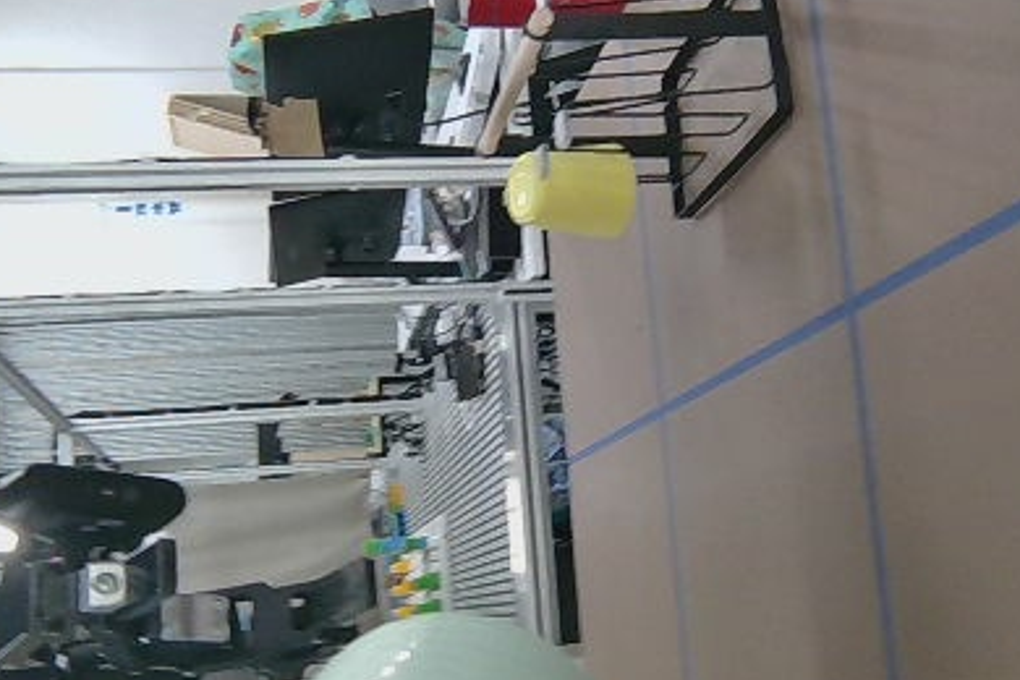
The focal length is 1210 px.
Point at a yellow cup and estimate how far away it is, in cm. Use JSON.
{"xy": [579, 192], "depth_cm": 96.1}
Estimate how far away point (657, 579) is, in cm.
111.5
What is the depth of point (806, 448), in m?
0.804
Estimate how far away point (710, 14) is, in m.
0.867
